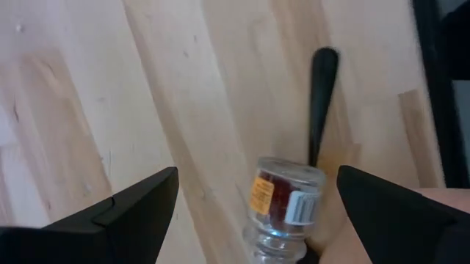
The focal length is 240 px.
Camera view: the black stick-like handle at (x=322, y=95) left or right of the gripper? Answer: Right.
Forward distance along the tool axis, fingertips to the black stick-like handle at (x=322, y=95)? Answer: 65 millimetres.
